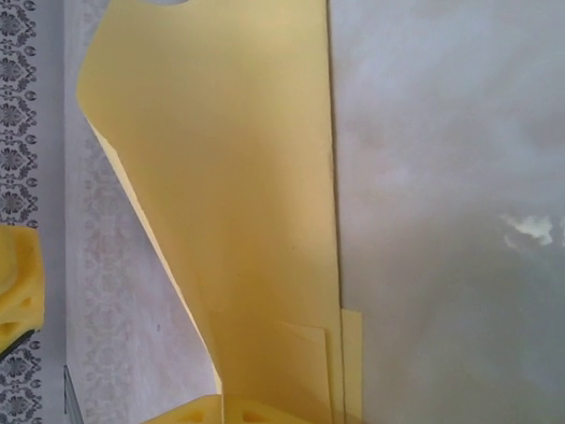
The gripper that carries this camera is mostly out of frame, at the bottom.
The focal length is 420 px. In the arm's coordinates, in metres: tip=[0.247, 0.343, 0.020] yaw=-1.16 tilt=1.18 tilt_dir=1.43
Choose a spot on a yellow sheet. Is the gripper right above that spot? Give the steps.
Yellow sheet: pixel (205, 93)
Going straight down, the gripper lands at: (284, 406)
Offset right in the picture ~ -0.004 m
Offset up in the picture ~ 0.075 m
Picture right, in the arm's axes = (cos(yaw), sin(yaw)) = (cos(-1.16), sin(-1.16)) = (0.399, -0.917)
Picture up, in the arm's axes = (-sin(yaw), cos(yaw)) = (0.917, 0.399)
Move = offset right * picture right + offset up * picture up = -0.004 * (0.399, -0.917) + 0.075 * (0.917, 0.399) = (0.067, 0.034) m
Goal = tip + move = (0.247, 0.343) + (0.067, 0.034) = (0.314, 0.377) m
Length of the move = sqrt(0.067**2 + 0.034**2) = 0.075 m
Lined up (within 0.02 m)? 0.075 >= 0.02, so no
